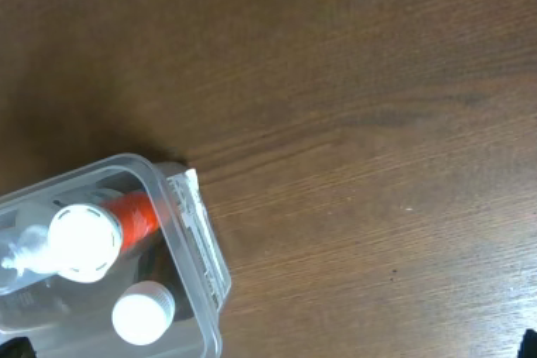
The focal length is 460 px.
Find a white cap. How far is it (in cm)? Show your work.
Pixel: (144, 307)
Edges: (120, 336), (167, 289)
Span in pixels = sqrt((167 - 120)^2 + (336 - 289)^2) = 66 px
True span: about 3.5 cm
Depth = focal length * true span / span in pixels = 460 * 3.5 / 66 = 24.4 cm
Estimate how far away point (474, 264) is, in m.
0.33
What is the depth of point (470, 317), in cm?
33.3
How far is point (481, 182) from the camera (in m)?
0.32
